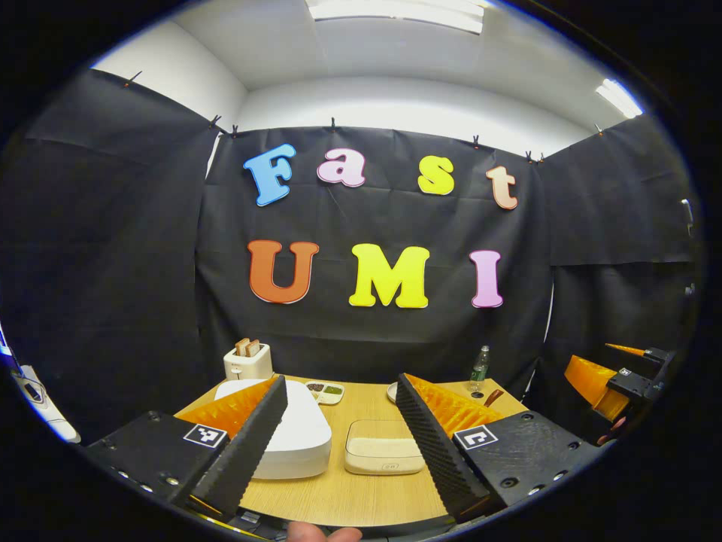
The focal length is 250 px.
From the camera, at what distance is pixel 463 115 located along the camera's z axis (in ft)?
3.890

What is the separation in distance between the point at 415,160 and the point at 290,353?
3.751 feet

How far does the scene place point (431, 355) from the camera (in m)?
0.964

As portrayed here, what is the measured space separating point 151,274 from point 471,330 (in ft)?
4.345

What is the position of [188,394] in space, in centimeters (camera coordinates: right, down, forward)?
(-77.5, 63.8, 73.4)

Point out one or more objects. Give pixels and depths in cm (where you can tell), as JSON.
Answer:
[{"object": "bottle", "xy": [479, 365], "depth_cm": 75.5}, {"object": "lidded rice container", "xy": [383, 455]}, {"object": "table", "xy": [353, 494]}, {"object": "rice cooker", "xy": [299, 444]}]

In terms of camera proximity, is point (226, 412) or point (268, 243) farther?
point (268, 243)

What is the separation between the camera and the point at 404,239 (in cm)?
101.0

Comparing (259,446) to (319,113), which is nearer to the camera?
(259,446)

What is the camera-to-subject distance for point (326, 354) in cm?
96.4

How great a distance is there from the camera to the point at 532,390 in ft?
2.754

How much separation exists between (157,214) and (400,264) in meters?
1.036

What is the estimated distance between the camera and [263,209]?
3.225ft

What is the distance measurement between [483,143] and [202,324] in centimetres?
172.7

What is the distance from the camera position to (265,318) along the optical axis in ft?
3.158

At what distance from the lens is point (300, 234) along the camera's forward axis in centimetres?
99.6

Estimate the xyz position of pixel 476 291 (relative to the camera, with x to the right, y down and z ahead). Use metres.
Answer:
(0.493, 0.098, 0.937)
